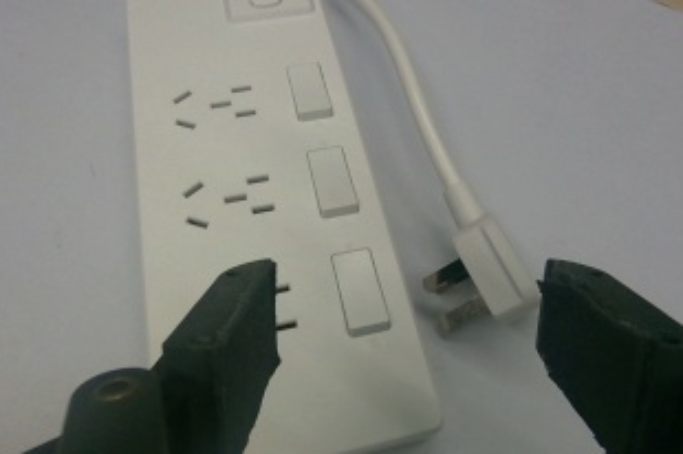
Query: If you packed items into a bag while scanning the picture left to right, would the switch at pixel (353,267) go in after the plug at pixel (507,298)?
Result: no
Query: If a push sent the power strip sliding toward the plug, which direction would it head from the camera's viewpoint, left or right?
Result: right
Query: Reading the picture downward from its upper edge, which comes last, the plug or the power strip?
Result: the plug
